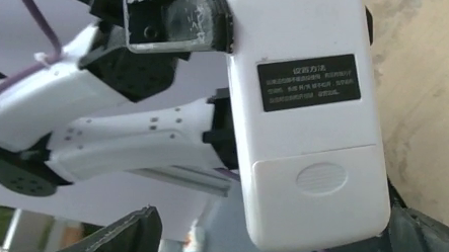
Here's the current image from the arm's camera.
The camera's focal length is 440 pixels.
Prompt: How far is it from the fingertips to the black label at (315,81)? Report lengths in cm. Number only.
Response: 4.7

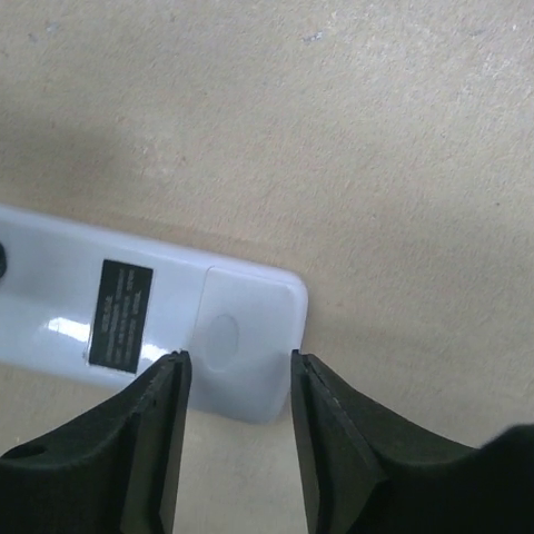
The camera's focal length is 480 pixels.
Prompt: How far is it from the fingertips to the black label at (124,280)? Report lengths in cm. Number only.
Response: 4.6

